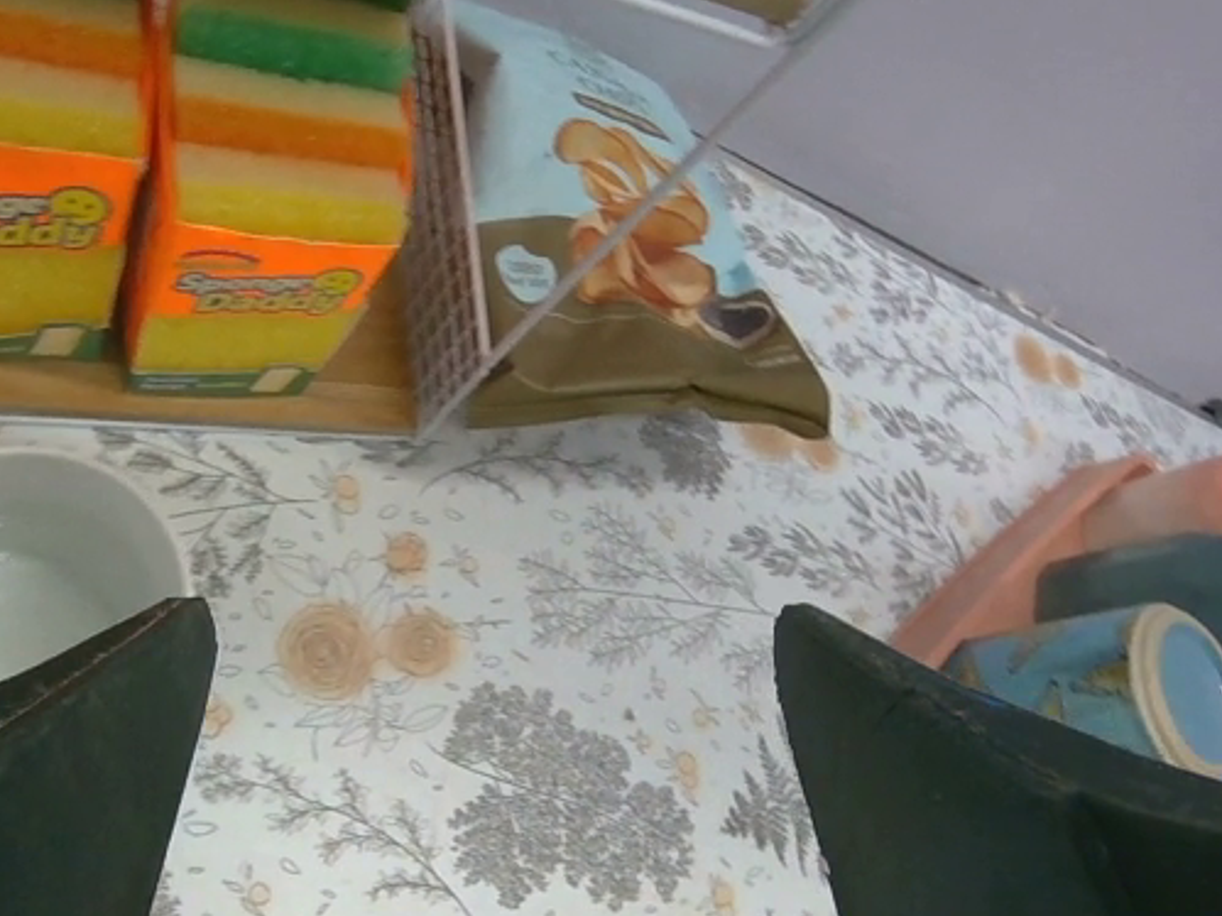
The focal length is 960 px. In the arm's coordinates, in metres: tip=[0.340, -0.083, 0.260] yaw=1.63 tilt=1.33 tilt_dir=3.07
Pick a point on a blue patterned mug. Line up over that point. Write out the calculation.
Blue patterned mug: pixel (1137, 677)
Where the gripper would land: (172, 793)
Gap right in the picture ≈ 0.371 m
Gap up in the picture ≈ 0.059 m
Picture right, in the arm's axes = (cos(yaw), sin(yaw)) = (cos(1.63), sin(1.63)) = (-0.059, 0.998)
Picture up, in the arm's axes = (-sin(yaw), cos(yaw)) = (-0.998, -0.059)
Move = gap right × picture right + gap up × picture up = 0.371 × (-0.059, 0.998) + 0.059 × (-0.998, -0.059) = (-0.081, 0.367) m
Target = tip + move = (0.340, -0.083) + (-0.081, 0.367) = (0.259, 0.284) m
Length of the move = √((-0.081)² + 0.367²) = 0.376 m
Lined up before the move (within 0.02 m)? 0.376 ≥ 0.02, so no
